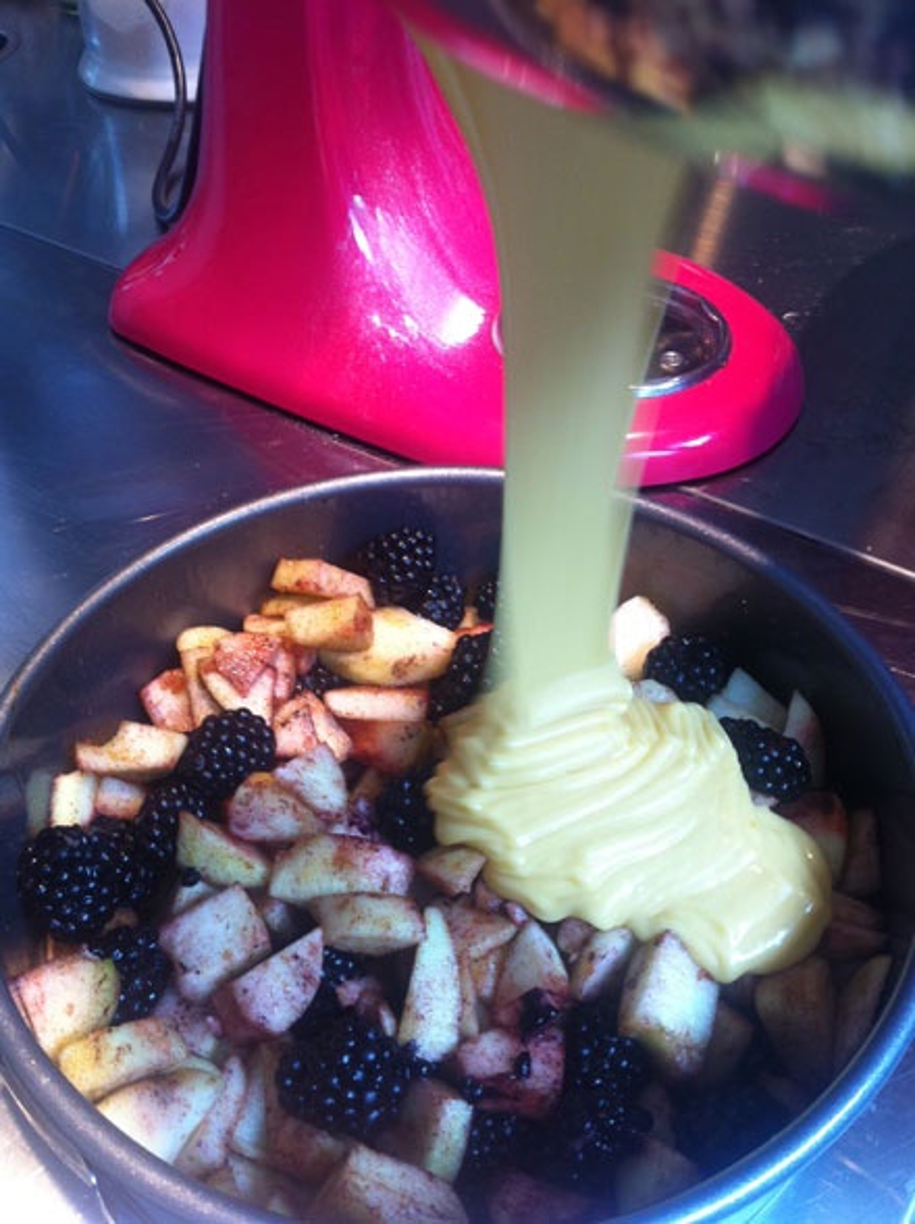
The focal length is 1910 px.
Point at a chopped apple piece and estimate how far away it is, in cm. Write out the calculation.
Pixel: (433, 994)
Opposite edges: (429, 1058), (437, 911)
Size in pixels = sqrt((437 - 429)^2 + (1058 - 911)^2) = 147 px
True size: about 3.3 cm
Distance = focal length * true size / size in pixels = 1910 * 3.3 / 147 = 42.9 cm
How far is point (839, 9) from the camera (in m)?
0.239
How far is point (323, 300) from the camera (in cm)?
52.9
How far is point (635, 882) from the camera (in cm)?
44.9
